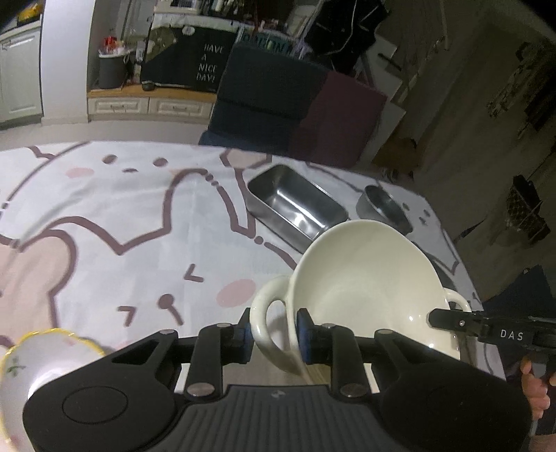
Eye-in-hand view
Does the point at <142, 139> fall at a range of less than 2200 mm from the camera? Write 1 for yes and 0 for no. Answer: 1
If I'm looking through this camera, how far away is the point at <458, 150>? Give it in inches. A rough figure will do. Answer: 80
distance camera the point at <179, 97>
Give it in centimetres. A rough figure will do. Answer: 150
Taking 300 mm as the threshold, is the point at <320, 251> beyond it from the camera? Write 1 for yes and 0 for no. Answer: 0
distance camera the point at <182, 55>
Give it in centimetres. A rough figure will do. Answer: 130
